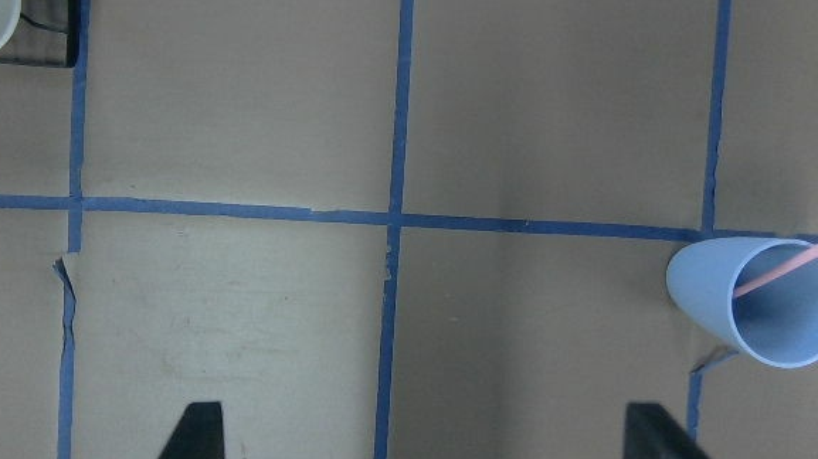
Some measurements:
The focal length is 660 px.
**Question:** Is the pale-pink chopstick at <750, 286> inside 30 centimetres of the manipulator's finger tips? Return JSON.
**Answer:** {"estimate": false}

